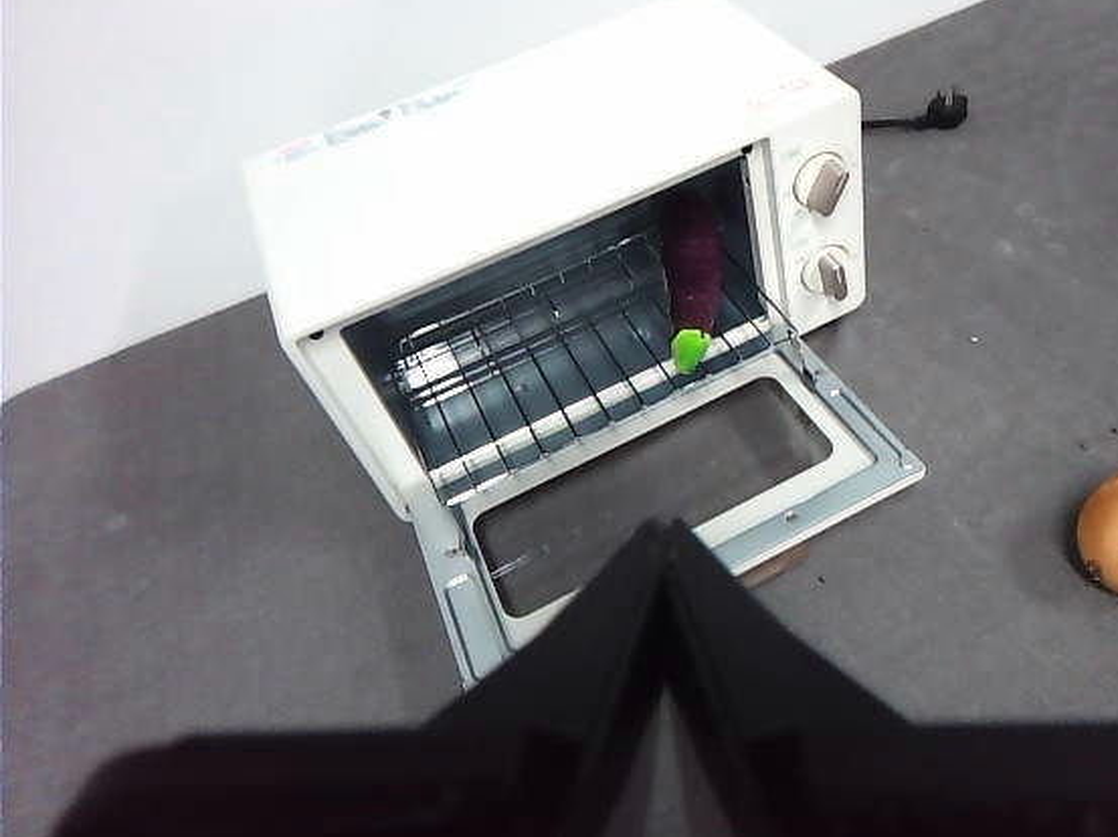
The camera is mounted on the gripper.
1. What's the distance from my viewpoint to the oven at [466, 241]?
51.1 cm
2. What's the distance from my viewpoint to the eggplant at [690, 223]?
61.6 cm
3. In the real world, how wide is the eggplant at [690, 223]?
3.6 cm
